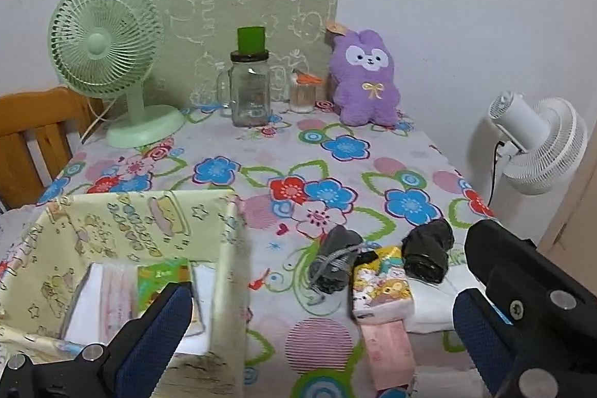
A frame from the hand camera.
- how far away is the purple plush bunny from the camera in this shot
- Approximately 582 mm
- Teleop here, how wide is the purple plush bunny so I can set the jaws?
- Approximately 126 mm
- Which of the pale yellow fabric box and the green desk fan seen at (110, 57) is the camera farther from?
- The green desk fan
